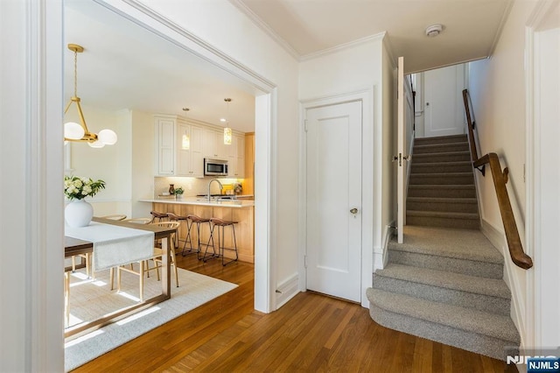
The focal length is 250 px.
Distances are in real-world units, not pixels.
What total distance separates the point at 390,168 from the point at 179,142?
4.45 metres

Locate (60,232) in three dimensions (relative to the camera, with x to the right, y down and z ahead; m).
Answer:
(-0.96, 0.20, 1.11)

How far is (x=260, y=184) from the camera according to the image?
255cm

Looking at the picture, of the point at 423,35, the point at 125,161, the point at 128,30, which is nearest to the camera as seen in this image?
the point at 128,30

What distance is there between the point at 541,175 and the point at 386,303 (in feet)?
4.83

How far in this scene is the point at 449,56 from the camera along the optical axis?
9.91ft

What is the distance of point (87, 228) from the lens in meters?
2.79

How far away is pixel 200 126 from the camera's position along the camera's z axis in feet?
20.2

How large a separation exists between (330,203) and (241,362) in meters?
1.72

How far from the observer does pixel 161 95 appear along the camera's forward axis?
4.28 meters

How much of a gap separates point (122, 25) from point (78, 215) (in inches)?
89.9

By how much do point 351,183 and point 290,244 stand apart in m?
0.95

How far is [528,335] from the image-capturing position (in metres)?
1.62

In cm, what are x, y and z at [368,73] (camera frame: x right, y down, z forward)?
(91, -115, 260)

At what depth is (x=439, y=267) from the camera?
8.16 ft

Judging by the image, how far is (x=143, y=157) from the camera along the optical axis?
5.29 metres

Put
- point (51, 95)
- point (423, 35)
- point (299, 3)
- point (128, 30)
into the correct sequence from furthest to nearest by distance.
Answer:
1. point (423, 35)
2. point (299, 3)
3. point (128, 30)
4. point (51, 95)

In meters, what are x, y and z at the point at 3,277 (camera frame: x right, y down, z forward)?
(-1.05, 0.34, 0.96)

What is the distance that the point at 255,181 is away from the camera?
2.58 metres

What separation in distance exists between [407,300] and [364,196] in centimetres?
102

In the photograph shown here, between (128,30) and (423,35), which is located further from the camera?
(423,35)
